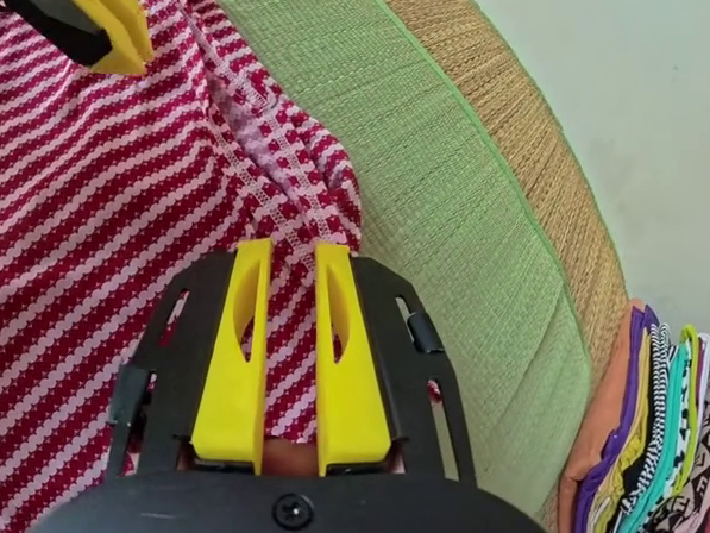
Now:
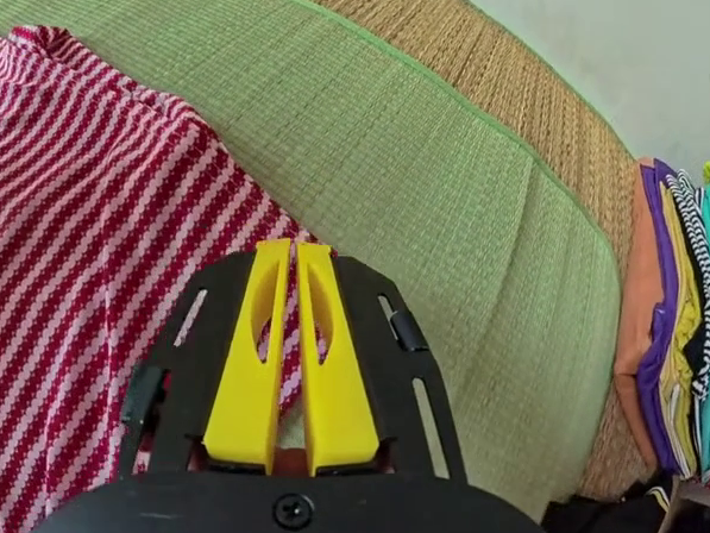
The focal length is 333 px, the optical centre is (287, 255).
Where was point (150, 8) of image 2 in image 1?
[297, 4]
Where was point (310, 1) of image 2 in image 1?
[439, 67]
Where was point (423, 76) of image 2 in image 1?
[509, 181]
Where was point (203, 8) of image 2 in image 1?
[349, 31]
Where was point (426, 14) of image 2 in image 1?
[520, 117]
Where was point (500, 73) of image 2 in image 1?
[559, 193]
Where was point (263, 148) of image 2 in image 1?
[382, 211]
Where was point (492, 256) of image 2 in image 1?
[516, 361]
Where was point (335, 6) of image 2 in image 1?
[457, 81]
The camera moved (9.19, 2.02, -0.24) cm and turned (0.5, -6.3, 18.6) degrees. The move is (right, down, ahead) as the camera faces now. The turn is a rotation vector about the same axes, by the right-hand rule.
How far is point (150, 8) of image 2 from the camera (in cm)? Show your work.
In image 1: (297, 4)
Lens distortion: too large to triangulate
Depth ≈ 24.1 cm
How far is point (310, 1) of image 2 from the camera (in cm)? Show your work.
In image 1: (439, 67)
Lens distortion: too large to triangulate
Depth ≈ 27.0 cm
